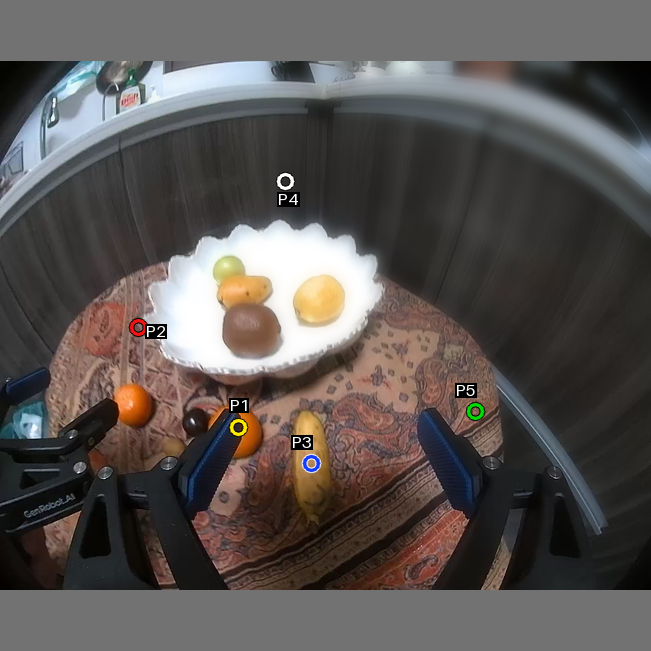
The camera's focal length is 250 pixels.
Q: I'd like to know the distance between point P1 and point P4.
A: 55.5 centimetres
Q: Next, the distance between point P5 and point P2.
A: 45.6 centimetres
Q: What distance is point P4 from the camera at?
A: 48.5 centimetres
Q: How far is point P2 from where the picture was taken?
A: 29.3 centimetres
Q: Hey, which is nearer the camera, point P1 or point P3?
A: point P1
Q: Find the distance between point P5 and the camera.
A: 23.4 centimetres
